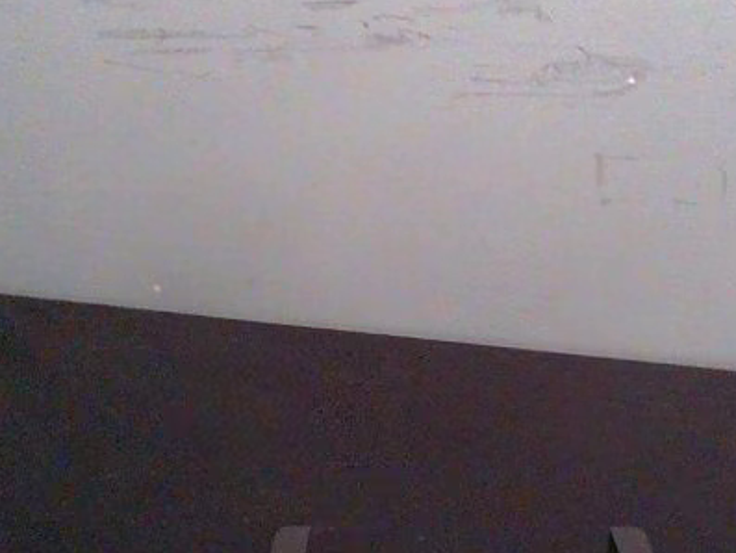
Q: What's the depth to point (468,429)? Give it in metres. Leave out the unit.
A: 0.347
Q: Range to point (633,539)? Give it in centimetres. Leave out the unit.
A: 15.1
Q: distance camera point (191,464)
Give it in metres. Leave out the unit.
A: 0.326
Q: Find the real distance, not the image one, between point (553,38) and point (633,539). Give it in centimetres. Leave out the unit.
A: 26.2
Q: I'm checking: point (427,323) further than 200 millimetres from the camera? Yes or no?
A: Yes.
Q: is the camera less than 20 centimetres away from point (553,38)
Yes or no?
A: No.
